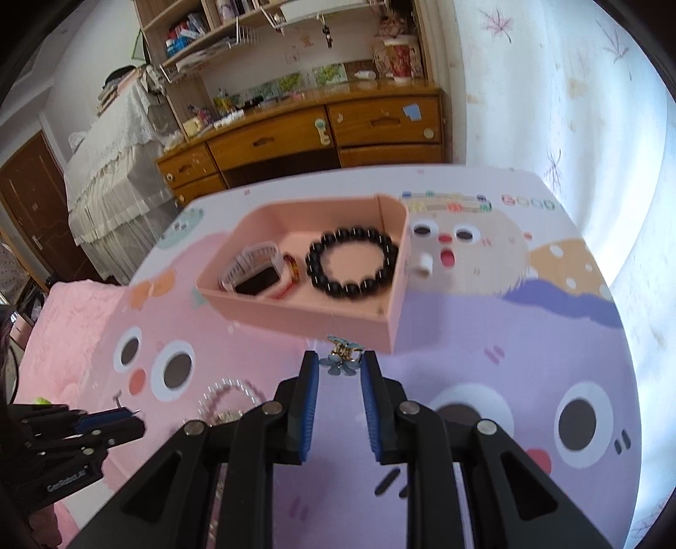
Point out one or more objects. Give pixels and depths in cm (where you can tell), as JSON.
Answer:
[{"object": "open pink plastic box", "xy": [380, 314]}, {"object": "blue flower hair clip", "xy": [341, 359], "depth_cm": 12.8}]

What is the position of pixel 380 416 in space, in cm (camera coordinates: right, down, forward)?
(1.3, 3.8, 7.1)

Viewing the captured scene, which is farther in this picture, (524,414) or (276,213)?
(276,213)

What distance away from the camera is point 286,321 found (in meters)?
0.192

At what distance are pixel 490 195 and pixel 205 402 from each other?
15.13 inches

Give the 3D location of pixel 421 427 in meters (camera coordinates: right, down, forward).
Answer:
(0.023, 0.038, 0.062)

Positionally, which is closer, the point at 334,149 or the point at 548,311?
the point at 548,311

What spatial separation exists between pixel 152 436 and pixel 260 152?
89.9 centimetres

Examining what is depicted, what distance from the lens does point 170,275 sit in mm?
318

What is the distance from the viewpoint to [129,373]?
22.1cm

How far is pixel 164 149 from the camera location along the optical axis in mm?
859

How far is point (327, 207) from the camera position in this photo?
0.253 meters

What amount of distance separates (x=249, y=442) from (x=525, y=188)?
40.0 cm

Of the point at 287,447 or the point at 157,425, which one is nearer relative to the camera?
the point at 287,447

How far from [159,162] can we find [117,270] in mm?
1109

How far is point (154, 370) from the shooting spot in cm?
21.8

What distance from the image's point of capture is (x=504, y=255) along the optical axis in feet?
0.699

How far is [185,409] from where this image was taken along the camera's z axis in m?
0.184
